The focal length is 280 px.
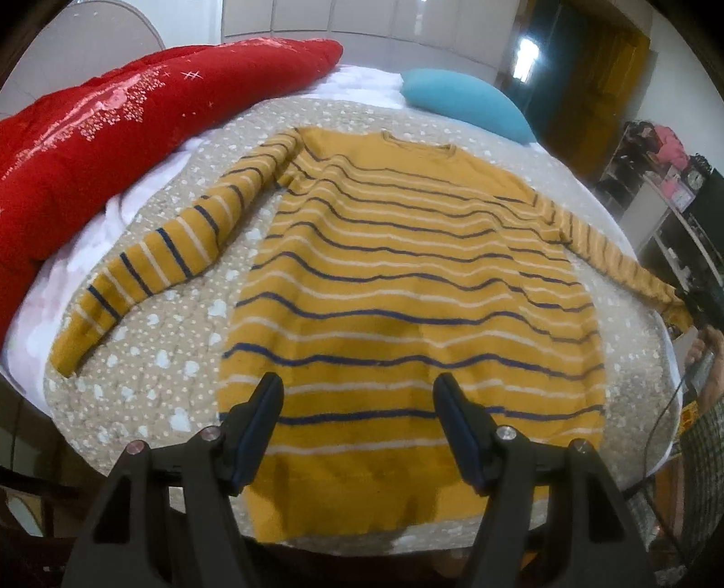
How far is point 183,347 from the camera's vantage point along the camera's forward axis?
0.558ft

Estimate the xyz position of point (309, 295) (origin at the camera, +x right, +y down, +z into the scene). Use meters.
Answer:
(-0.040, 0.001, 0.214)

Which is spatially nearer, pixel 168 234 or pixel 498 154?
pixel 168 234

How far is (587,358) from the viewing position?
205 millimetres

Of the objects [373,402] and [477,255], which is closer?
[373,402]

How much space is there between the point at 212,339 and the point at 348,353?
0.10 meters

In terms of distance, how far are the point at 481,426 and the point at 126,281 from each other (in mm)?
258

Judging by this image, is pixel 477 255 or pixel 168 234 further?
pixel 477 255

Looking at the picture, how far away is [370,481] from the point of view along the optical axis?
0.453 ft

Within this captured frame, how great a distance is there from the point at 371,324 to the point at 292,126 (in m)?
0.43

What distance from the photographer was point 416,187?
0.34 m

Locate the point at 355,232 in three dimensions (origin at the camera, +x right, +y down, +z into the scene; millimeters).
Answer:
(-6, -60, 269)

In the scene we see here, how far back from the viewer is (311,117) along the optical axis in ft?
1.53

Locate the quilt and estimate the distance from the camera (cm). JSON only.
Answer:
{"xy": [149, 353], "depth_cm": 16.1}

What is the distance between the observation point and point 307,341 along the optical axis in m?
0.19

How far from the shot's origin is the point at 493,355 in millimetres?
188

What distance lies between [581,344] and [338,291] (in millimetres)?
253

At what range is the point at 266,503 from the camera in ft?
0.39
